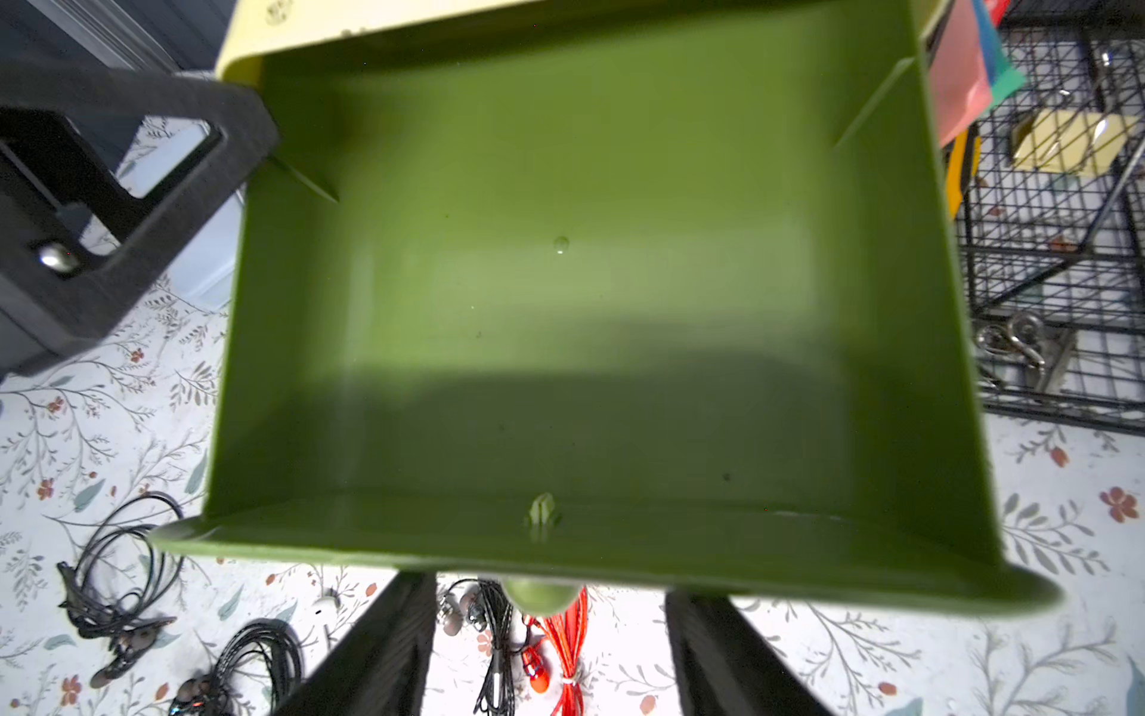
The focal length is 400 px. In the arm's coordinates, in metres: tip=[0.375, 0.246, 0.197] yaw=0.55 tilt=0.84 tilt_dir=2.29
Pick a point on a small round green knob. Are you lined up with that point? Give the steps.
Small round green knob: pixel (538, 598)
Spot straight below the gripper: (563, 575)
Gap right in the image ≈ -0.006 m
Gap up in the image ≈ -0.004 m
Image right, in the arm's axes = (cos(yaw), sin(yaw)) = (cos(0.55), sin(0.55)) = (0.853, 0.523)
Image up, in the arm's axes = (-sin(yaw), cos(yaw)) = (-0.523, 0.853)
Move = gap right * image right + gap up * image up = -0.006 * (0.853, 0.523) + (-0.004) * (-0.523, 0.853) = (-0.003, -0.007) m
Goal = tip + move = (0.375, 0.246) + (-0.003, -0.007) = (0.372, 0.239) m
Length of the move = sqrt((-0.003)^2 + (-0.007)^2) = 0.008 m
Lined up (within 0.02 m)? 0.008 < 0.02, so yes
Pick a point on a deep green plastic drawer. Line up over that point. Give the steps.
Deep green plastic drawer: pixel (559, 311)
Spot straight below the gripper: (563, 575)
Gap right in the image ≈ -0.004 m
Gap up in the image ≈ 0.075 m
Image right, in the arm's axes = (cos(yaw), sin(yaw)) = (cos(0.55), sin(0.55)) = (0.853, 0.523)
Image up, in the arm's axes = (-sin(yaw), cos(yaw)) = (-0.523, 0.853)
Move = gap right * image right + gap up * image up = -0.004 * (0.853, 0.523) + 0.075 * (-0.523, 0.853) = (-0.043, 0.062) m
Goal = tip + move = (0.375, 0.246) + (-0.043, 0.062) = (0.332, 0.308) m
Length of the move = sqrt((-0.043)^2 + 0.062^2) = 0.075 m
Lined up already (within 0.02 m)? 0.075 >= 0.02, so no
